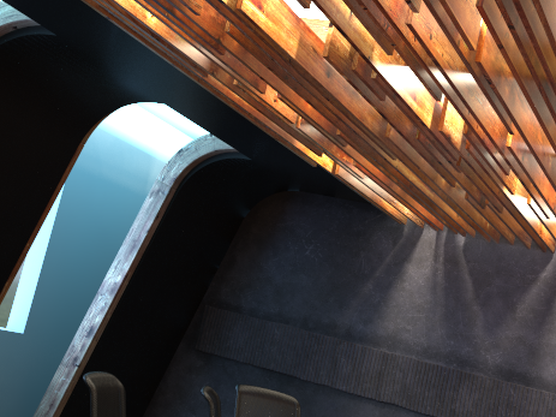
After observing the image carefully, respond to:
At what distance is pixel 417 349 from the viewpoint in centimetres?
1020

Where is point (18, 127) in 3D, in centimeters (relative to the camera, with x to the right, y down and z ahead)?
(-183, -55, 731)

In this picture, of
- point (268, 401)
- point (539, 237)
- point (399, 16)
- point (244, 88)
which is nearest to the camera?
point (399, 16)

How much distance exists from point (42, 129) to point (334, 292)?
13.1 ft

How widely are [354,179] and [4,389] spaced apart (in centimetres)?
381

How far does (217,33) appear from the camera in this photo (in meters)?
5.17

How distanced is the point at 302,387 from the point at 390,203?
2260mm

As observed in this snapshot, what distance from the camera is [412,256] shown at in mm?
10384

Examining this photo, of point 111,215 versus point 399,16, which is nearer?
point 399,16

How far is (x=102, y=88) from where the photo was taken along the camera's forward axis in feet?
24.7

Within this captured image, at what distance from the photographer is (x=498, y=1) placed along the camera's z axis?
3833mm

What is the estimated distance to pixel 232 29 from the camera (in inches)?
197

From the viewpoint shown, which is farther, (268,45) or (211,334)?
(211,334)

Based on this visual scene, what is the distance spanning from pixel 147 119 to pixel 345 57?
6.27 meters

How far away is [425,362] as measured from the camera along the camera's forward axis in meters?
10.1

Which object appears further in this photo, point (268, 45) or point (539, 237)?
point (539, 237)

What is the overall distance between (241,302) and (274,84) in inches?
207

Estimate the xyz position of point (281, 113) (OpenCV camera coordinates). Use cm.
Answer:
(2, -59, 661)

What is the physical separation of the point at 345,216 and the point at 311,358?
140 cm

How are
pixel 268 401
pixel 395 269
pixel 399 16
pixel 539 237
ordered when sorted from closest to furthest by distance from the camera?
1. pixel 399 16
2. pixel 268 401
3. pixel 539 237
4. pixel 395 269

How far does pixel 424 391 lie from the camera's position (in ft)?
33.1

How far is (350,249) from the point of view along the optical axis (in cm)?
1060

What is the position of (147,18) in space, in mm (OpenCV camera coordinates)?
(-651, -946, 5199)
